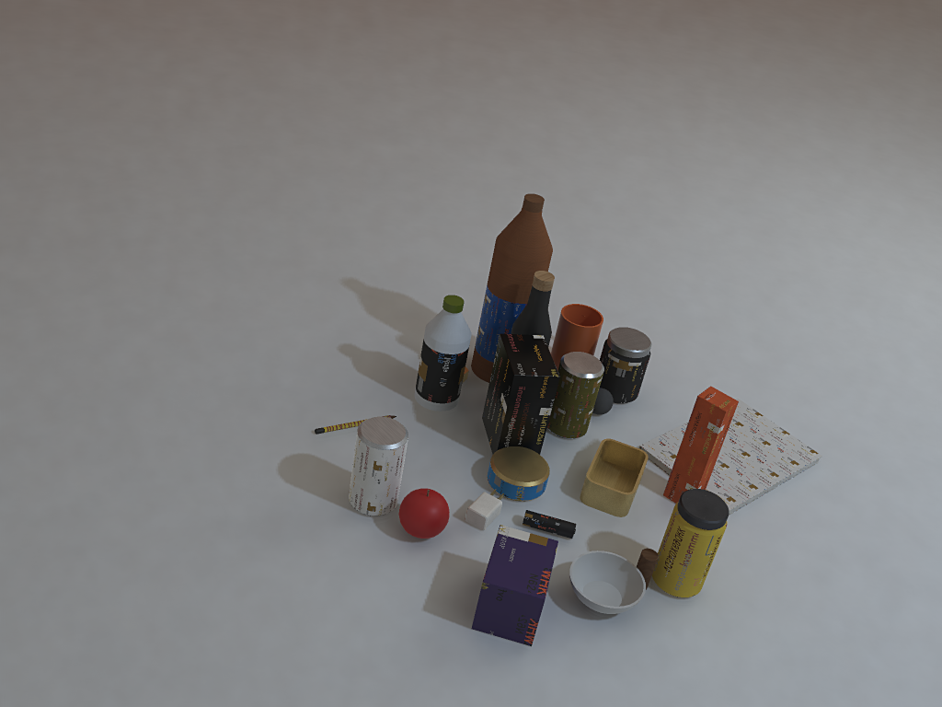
(1) Q: distance between the mug @ (x=577, y=331) and the box @ (x=520, y=392)?
Solution: 25 cm
(2) What's the length of the vector from the tray @ (x=614, y=478) to the pencil @ (x=343, y=426)?
Solution: 40 cm
(3) Need depth of the pencil @ (x=343, y=426) from the camera.
Solution: 155 cm
(4) Camera-to-tray @ (x=614, y=478) range?
Solution: 156 cm
(5) How far from the camera would you say pixel (x=499, y=319) is?
Solution: 164 cm
